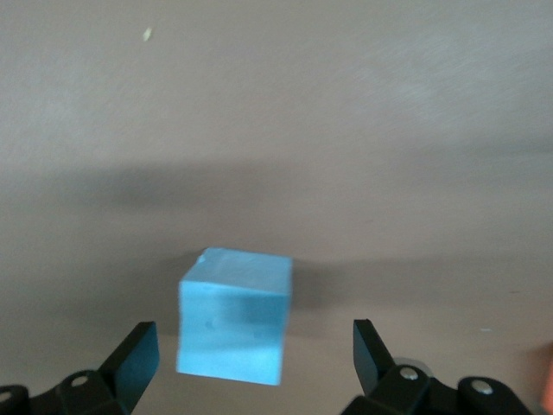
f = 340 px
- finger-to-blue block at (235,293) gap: 2.7 centimetres.
